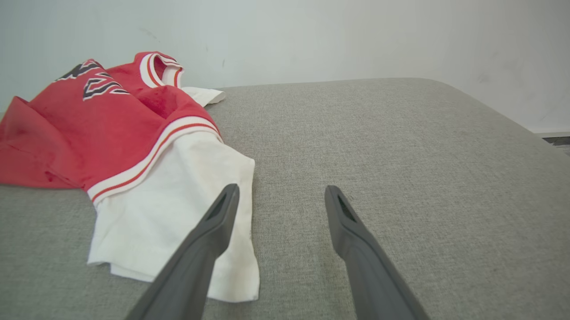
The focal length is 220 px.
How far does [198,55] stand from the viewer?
0.55 meters

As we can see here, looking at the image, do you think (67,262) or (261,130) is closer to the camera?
(67,262)

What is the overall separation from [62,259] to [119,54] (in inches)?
22.74

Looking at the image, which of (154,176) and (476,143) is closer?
(154,176)

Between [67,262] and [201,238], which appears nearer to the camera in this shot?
[201,238]

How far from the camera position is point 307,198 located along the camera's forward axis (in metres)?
0.17

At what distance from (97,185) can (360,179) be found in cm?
20.6

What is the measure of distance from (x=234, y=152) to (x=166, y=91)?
0.322 ft

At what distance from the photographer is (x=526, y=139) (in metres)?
0.24

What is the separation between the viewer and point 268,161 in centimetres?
20.4

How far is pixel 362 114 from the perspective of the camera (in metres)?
0.27

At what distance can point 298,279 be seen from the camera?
13.0cm

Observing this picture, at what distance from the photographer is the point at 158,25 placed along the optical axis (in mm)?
500

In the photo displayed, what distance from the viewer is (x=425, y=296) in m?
0.12

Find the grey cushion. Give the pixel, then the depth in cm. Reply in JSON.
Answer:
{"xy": [401, 155], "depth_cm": 21.0}

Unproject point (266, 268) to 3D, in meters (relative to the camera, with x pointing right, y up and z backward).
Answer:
(-0.011, -0.068, -0.134)

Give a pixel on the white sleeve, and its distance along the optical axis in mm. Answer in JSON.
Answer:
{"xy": [178, 213], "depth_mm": 143}

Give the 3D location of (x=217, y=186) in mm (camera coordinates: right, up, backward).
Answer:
(-42, -18, -142)

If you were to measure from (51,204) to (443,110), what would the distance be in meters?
0.43
